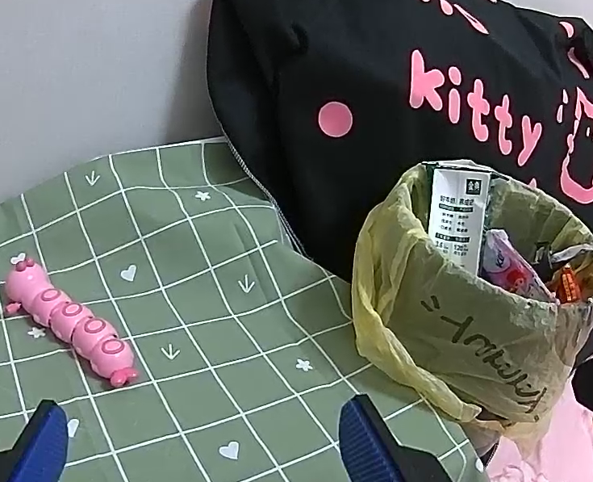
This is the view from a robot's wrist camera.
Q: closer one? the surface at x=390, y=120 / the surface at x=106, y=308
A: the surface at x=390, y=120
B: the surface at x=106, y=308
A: B
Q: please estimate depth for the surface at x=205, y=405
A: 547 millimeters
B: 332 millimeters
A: B
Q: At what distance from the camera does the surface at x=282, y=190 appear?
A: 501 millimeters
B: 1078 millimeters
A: A
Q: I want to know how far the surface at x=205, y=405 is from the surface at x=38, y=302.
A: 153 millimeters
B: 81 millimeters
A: A
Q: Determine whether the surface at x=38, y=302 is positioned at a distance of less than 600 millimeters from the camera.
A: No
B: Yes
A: B
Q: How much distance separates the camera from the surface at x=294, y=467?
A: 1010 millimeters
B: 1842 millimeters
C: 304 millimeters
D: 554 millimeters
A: C
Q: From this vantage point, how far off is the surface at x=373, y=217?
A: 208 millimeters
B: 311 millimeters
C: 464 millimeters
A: C
